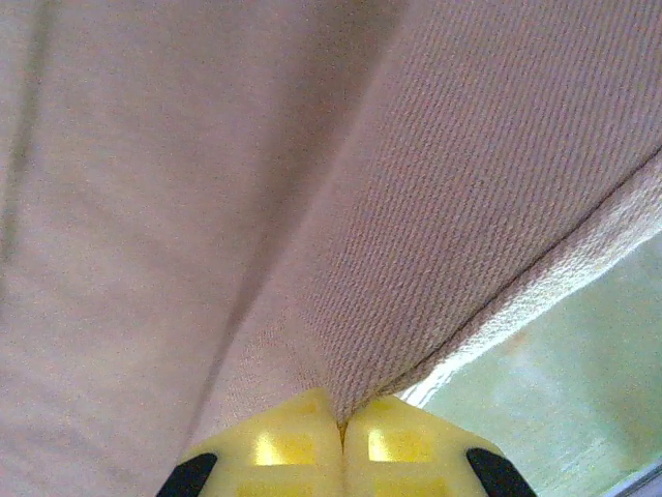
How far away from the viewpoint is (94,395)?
0.177m

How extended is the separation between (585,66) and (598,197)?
0.031 meters

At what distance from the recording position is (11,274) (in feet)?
0.538

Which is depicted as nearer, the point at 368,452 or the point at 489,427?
the point at 368,452

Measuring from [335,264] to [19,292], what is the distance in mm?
144

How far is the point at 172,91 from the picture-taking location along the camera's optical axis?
0.121m

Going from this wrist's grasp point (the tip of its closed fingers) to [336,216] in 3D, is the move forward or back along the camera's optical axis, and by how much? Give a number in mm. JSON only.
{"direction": "forward", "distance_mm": 22}

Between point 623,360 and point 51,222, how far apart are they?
0.199 metres

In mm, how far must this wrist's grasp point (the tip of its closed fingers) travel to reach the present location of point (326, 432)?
24

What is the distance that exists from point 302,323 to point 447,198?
0.053 metres

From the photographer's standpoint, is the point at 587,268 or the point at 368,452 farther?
the point at 587,268

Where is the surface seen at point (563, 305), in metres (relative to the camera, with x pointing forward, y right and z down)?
(0.117, 0.067, 0.017)

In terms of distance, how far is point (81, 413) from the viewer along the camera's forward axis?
18.4 cm

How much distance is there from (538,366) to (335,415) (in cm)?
8.1

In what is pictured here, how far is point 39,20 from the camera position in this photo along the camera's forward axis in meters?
0.124

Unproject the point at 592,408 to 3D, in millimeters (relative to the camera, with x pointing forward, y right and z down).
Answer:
(126, 82, 51)

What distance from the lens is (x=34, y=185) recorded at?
0.145 metres

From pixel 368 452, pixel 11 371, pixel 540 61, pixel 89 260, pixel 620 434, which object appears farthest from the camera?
pixel 11 371

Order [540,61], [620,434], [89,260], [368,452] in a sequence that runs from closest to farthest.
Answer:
[368,452], [540,61], [620,434], [89,260]

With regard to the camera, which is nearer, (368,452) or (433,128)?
(368,452)

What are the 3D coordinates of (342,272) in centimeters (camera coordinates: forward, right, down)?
(11.0, 0.2, 0.6)

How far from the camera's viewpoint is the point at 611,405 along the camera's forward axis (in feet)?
0.408

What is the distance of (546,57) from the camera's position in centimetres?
9.7

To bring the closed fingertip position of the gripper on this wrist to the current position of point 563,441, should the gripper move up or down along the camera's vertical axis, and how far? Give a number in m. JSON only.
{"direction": "down", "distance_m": 0.028}

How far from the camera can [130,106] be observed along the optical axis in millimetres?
126

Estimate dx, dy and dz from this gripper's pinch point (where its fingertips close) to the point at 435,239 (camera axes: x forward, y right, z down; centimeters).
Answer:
(0.9, 2.4, -3.9)
